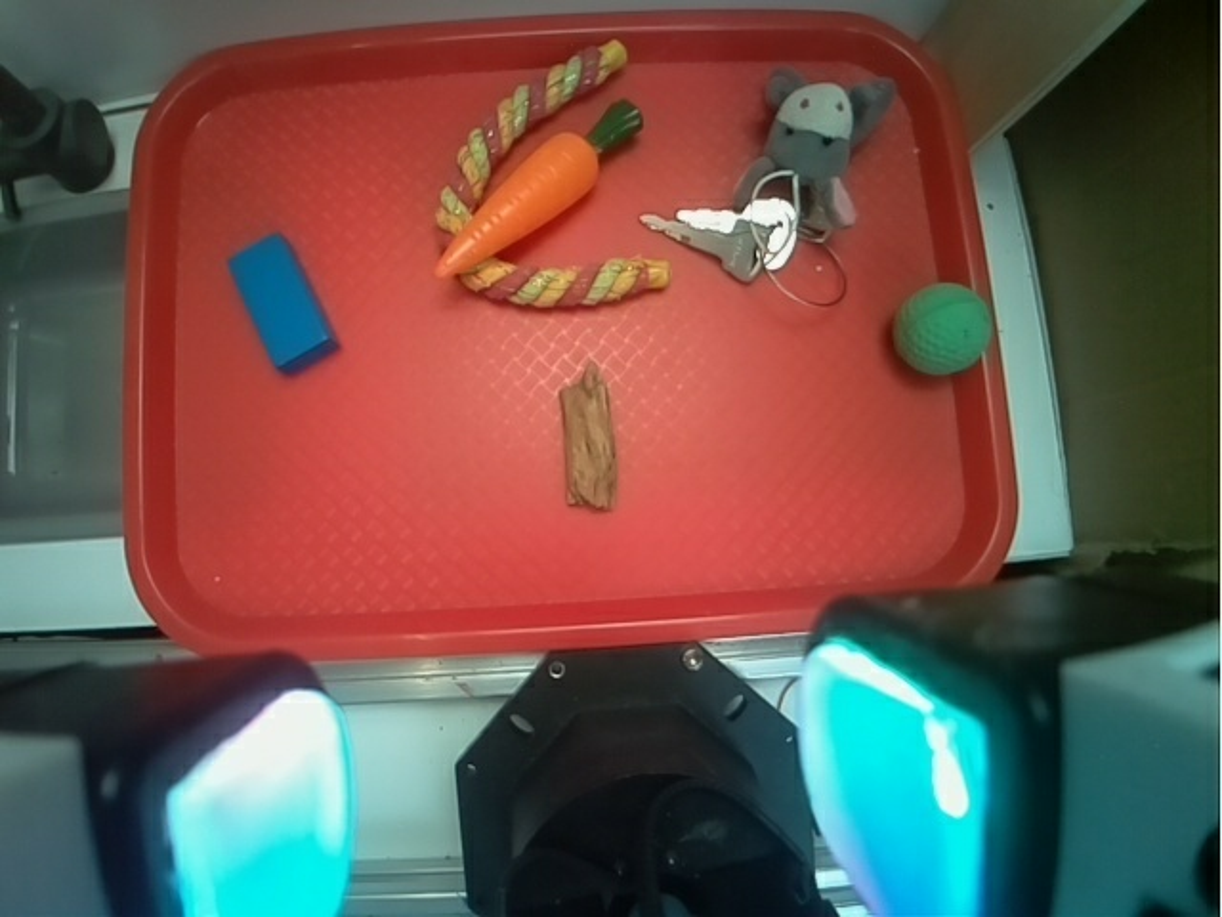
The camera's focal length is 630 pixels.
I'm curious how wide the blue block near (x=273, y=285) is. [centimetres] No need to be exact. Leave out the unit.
3

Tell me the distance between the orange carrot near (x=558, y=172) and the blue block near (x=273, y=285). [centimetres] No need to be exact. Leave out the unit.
14

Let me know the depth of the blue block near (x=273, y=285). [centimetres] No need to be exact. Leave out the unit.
29

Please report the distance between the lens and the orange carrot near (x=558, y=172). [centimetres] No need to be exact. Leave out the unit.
28

